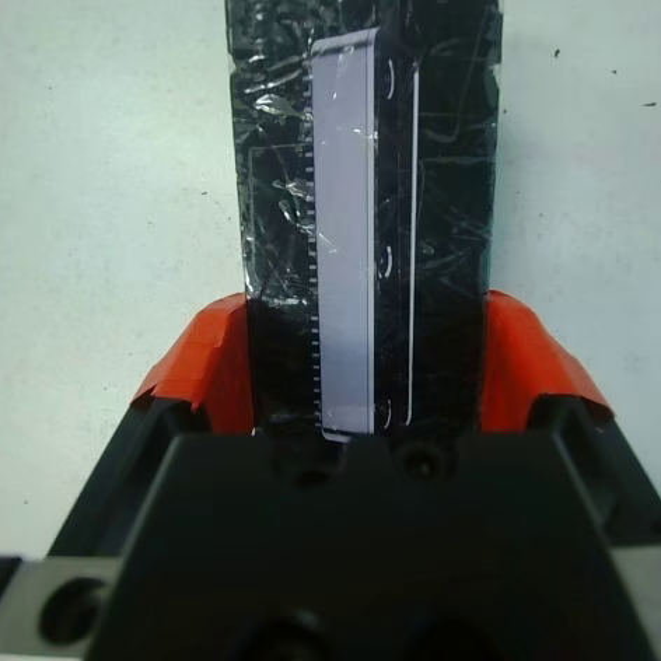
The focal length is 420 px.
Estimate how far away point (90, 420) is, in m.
0.160
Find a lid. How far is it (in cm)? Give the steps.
Pixel: (363, 156)
Opposite edges: (241, 214), (490, 214)
Size in pixels = 490 - 241 = 249 px
Physical size ≈ 6.0 cm
Distance from the camera = focal length × physical size / size in pixels = 420 × 6.0 / 249 = 10.1 cm
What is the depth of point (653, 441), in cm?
14.8
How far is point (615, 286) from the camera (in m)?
0.143
